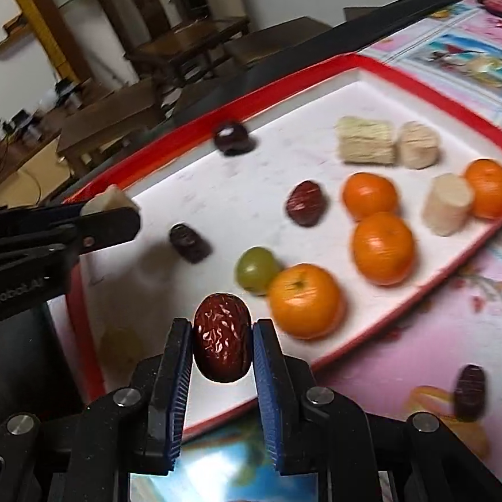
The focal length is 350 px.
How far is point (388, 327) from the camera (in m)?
0.163
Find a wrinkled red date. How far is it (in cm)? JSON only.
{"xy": [222, 345], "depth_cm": 11.3}
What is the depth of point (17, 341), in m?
0.227
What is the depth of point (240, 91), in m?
0.343
